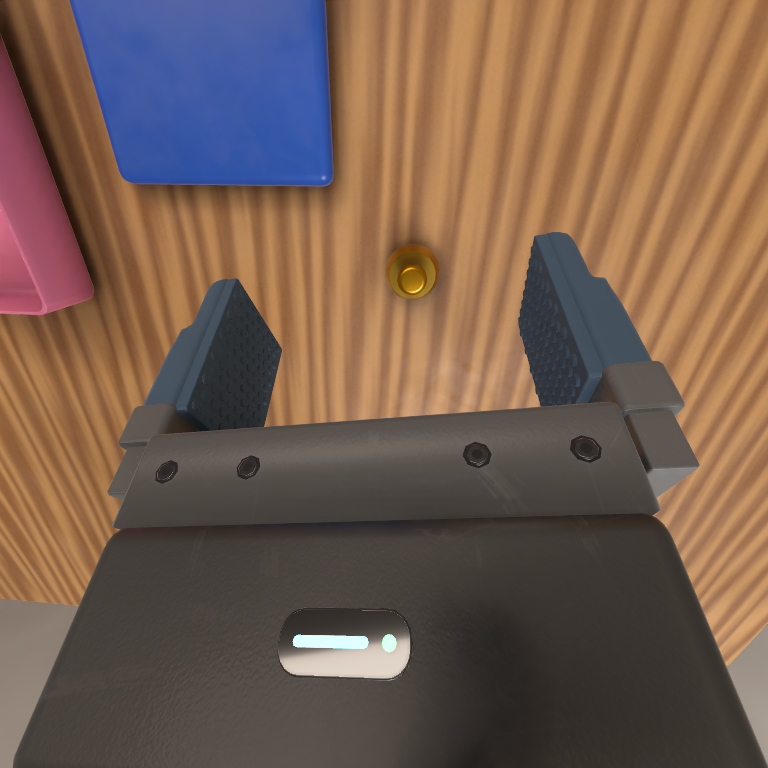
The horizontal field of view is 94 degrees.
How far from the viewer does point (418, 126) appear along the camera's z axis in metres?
0.248

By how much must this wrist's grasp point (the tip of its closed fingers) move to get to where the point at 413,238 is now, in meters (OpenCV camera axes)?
(0.022, -0.085, 0.154)

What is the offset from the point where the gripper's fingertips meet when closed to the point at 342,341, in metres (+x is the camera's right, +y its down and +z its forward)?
(-0.039, -0.010, 0.200)

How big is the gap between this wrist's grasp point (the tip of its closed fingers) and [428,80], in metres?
0.204

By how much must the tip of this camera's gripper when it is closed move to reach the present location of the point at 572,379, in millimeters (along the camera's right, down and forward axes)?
(43, 28, -45)

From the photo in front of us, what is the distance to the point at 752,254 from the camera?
0.880ft

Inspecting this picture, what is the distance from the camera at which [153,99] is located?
0.237 m

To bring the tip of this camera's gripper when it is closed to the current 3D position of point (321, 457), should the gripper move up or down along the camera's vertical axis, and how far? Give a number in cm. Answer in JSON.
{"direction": "down", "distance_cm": 4.3}

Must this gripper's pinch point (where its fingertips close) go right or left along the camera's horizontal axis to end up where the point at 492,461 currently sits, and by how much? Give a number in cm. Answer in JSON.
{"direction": "right", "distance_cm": 1.8}

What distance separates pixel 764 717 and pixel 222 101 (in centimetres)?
121.9

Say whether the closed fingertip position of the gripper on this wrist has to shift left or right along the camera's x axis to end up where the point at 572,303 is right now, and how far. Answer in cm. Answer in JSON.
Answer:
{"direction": "right", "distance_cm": 4.5}

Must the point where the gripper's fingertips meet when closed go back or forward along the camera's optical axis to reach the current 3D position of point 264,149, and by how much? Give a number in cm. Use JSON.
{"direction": "forward", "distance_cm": 11.8}

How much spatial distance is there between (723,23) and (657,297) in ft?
0.538

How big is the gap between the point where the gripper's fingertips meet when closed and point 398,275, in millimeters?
142

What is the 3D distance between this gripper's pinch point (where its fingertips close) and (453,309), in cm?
19.0

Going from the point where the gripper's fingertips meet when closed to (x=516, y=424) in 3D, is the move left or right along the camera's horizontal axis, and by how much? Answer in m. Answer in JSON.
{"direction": "right", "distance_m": 0.023}

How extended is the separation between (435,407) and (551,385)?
253mm

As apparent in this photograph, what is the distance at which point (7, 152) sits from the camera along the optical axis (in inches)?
9.45

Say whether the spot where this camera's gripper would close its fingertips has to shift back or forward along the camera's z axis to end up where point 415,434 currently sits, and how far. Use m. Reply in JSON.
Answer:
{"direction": "back", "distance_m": 0.061}

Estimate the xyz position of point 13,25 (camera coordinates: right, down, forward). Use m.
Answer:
(-0.248, -0.240, 0.239)
